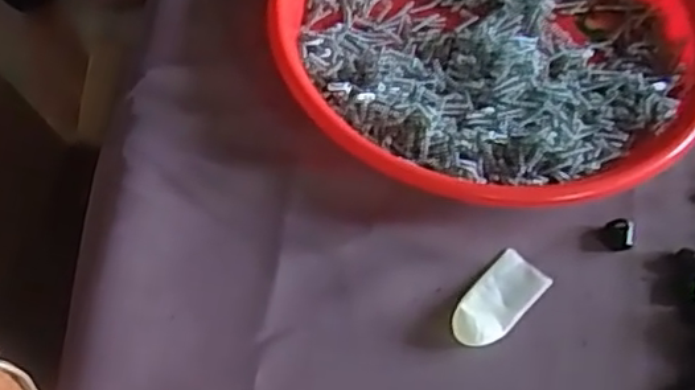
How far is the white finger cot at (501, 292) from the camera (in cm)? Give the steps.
Edge pixels: (531, 264), (459, 343)
Actual size ≈ 5.1 cm
Size in pixels = √((531 - 459)² + (343 - 264)²) = 107 px
Focal length ≈ 770 px
Depth = focal length · actual size / size in pixels = 770 · 5.1 / 107 = 36.7 cm
